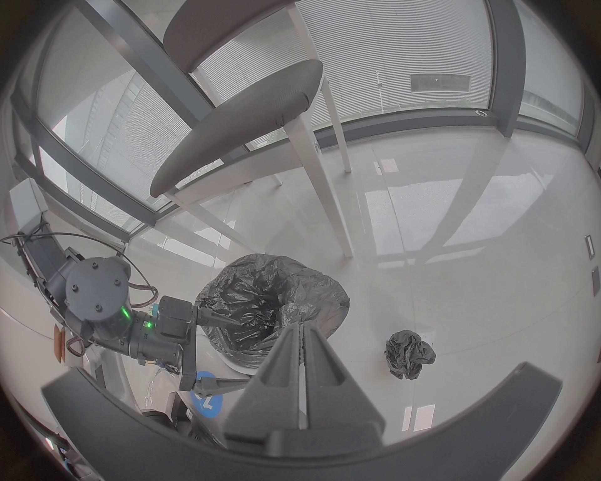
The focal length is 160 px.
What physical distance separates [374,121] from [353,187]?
377 millimetres

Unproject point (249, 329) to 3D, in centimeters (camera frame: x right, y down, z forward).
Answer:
(-9.3, 16.8, 27.7)

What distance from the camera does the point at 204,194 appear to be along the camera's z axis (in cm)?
29.0

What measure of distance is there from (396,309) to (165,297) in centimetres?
46.9

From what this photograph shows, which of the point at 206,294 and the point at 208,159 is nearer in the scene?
the point at 208,159

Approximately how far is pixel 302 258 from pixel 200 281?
0.536 meters

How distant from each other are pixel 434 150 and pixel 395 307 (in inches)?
24.33

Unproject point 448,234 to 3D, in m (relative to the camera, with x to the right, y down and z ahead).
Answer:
(0.432, -0.018, 0.363)

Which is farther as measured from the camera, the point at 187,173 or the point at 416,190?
the point at 416,190

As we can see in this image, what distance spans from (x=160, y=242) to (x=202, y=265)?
0.818 metres

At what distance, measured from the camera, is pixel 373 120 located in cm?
60.1

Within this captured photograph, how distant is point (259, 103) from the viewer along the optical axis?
13.5cm

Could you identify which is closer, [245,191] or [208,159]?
[208,159]

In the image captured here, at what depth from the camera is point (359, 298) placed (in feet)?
1.361

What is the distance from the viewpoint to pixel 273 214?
681 millimetres

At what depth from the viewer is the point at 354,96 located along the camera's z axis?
1.777 ft

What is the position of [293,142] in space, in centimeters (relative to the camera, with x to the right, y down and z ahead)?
(-0.6, -11.6, 17.3)

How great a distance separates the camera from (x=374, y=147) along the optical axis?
61.3cm

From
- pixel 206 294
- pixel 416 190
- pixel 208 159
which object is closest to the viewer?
pixel 208 159

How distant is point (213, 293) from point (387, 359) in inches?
15.08

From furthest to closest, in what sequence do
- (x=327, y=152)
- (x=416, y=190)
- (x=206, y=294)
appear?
(x=327, y=152)
(x=416, y=190)
(x=206, y=294)

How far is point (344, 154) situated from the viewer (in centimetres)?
52.9

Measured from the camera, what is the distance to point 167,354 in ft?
0.393
